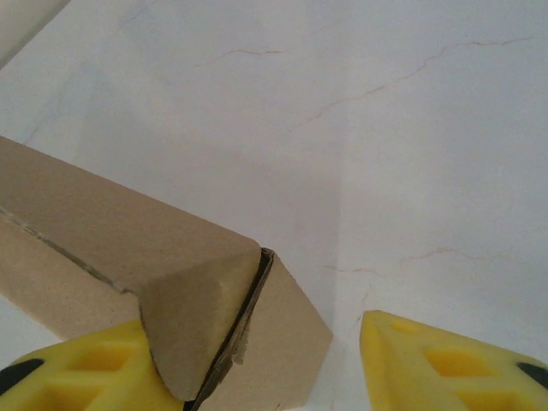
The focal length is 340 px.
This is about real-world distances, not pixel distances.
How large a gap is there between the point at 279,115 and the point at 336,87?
0.205ft

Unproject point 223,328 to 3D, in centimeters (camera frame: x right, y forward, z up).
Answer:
(-1.3, 8.7, -3.2)

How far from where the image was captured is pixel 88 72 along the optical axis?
472 millimetres

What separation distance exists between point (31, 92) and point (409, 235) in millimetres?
548

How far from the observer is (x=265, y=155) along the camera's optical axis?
32.0cm

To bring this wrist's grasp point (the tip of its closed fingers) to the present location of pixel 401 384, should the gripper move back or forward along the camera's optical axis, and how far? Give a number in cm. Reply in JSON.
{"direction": "back", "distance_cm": 2.7}

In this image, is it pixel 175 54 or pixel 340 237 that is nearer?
pixel 340 237

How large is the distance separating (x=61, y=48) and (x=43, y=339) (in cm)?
45.5

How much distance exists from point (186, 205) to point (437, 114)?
0.240m

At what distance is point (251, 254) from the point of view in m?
0.091

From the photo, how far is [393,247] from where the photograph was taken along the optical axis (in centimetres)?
24.9

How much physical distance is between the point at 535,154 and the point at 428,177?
0.256 feet

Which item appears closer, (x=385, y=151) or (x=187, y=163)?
(x=385, y=151)

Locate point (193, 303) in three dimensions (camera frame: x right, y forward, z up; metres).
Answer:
(-0.018, 0.078, -0.023)

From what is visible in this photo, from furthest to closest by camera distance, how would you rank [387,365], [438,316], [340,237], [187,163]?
[187,163] > [340,237] > [438,316] > [387,365]

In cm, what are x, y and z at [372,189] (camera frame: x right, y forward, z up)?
(8.2, 27.5, 1.3)

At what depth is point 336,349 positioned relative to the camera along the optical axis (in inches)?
8.99

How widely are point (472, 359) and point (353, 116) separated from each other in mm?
274

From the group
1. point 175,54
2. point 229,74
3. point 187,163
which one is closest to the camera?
point 187,163

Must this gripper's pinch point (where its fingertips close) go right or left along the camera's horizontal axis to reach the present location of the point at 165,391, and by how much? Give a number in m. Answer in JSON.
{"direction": "left", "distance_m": 0.025}

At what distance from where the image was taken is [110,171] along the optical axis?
1.204 ft

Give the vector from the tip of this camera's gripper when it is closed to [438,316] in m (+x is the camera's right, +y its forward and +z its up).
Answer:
(0.109, 0.127, -0.040)

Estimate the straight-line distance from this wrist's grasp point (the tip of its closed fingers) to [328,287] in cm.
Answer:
16.2

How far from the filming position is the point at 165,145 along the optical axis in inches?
14.27

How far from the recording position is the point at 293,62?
14.53 inches

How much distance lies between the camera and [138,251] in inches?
3.16
